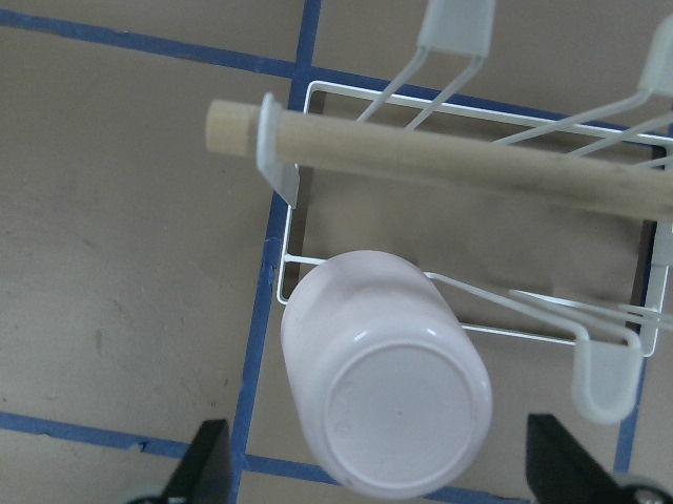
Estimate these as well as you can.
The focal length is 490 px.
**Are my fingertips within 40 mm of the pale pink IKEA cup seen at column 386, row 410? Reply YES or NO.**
YES

